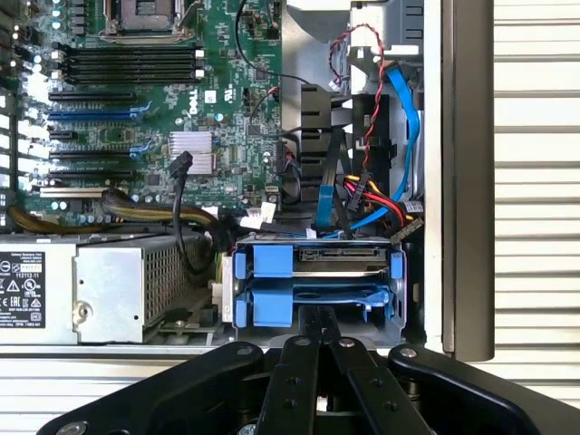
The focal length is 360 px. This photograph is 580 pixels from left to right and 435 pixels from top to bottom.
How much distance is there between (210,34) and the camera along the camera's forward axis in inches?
15.00

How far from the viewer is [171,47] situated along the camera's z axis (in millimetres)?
378

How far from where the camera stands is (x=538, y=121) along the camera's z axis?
1.298 feet

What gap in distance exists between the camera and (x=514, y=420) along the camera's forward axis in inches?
3.07

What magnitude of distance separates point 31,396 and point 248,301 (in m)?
0.349

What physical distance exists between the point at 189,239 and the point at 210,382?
10.20 inches

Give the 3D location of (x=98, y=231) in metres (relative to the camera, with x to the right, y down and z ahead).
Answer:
(-0.201, 0.011, 0.373)

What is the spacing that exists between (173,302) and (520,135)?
0.404 m

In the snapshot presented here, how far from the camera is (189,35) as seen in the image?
0.380 m

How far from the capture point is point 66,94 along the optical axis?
379 mm

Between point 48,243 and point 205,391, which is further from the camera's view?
point 48,243

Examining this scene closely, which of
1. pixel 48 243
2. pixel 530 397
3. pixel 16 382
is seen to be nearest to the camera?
pixel 530 397

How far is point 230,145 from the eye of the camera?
0.381 meters

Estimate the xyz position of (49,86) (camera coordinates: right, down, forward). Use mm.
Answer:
(-260, -146, 382)

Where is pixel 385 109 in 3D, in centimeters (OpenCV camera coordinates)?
(7.9, -9.3, 29.3)

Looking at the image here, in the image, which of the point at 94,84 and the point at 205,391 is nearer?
the point at 205,391

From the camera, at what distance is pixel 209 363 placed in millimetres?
97

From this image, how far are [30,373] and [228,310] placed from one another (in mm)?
334

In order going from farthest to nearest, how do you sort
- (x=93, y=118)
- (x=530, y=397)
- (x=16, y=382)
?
1. (x=16, y=382)
2. (x=93, y=118)
3. (x=530, y=397)

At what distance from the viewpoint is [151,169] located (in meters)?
0.383

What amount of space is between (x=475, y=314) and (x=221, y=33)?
359 millimetres

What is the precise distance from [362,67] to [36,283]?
27.1 centimetres
